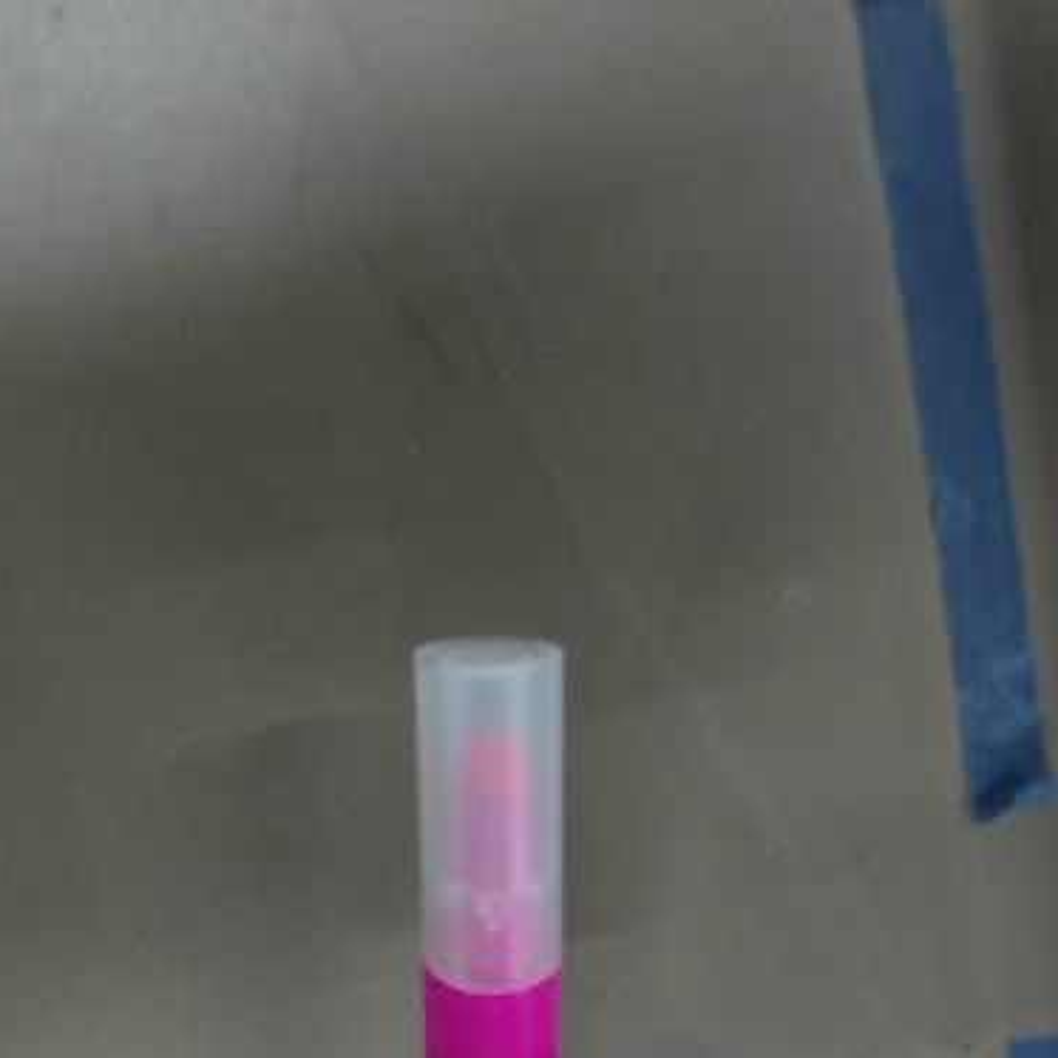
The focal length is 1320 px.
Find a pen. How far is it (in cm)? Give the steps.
Location: (489, 693)
Edge pixels: (426, 999), (557, 999)
Apparent size = 557 − 426 = 131 px
Actual size ≈ 1.5 cm
Depth = focal length × actual size ÷ apparent size = 1320 × 1.5 ÷ 131 = 15.1 cm
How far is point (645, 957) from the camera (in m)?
0.178
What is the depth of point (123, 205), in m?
0.163
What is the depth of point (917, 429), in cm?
16.4
